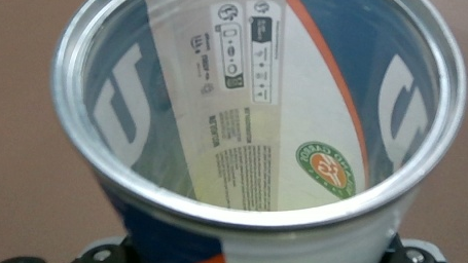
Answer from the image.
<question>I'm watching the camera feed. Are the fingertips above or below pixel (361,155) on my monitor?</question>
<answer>below</answer>
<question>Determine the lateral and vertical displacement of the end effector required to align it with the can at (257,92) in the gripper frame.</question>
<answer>left: 5 mm; up: 55 mm</answer>
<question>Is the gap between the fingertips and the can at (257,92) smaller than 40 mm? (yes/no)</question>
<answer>no</answer>
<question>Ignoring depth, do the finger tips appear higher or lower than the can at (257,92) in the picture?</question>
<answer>lower</answer>
